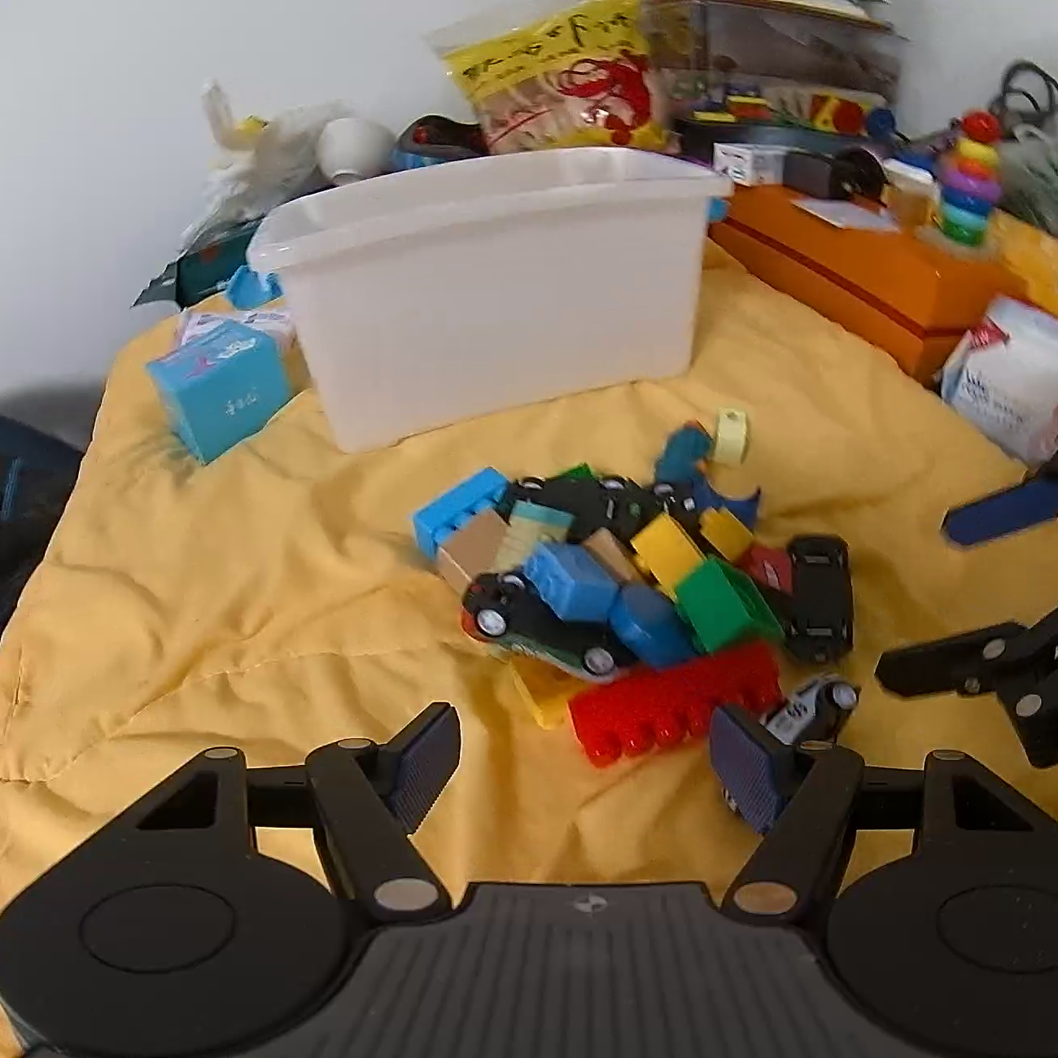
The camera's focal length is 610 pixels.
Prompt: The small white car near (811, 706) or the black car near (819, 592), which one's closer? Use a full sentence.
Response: Measured from the camera, the closer of the black car near (819, 592) and the small white car near (811, 706) is the small white car.

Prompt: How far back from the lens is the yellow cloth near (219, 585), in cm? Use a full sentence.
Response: From where the picture was taken, the yellow cloth near (219, 585) is about 27.0 centimeters away.

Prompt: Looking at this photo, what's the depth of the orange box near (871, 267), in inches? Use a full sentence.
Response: The camera sees the orange box near (871, 267) at a depth of 15.7 inches.

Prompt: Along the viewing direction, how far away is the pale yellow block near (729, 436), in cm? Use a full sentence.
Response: From where the picture was taken, the pale yellow block near (729, 436) is about 32.0 centimeters away.

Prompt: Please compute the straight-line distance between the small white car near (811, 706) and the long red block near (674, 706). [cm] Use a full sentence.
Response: The straight-line distance between the small white car near (811, 706) and the long red block near (674, 706) is 4.9 centimeters.

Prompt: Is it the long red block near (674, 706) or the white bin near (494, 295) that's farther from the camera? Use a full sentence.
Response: Measured from the camera, the farther of the long red block near (674, 706) and the white bin near (494, 295) is the white bin.

